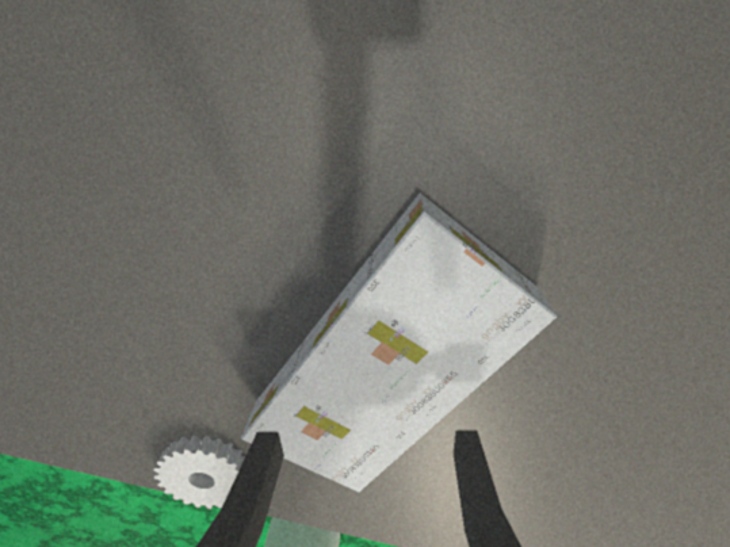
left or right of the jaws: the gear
Left for the gear.
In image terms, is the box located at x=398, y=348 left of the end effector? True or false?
false
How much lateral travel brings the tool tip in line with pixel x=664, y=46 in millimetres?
Close to 100 mm to the right.
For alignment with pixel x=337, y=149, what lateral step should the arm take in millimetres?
Something like 11 mm to the left.
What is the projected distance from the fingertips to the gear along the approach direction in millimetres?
53 mm from the fingertips.
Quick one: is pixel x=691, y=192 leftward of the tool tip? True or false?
false
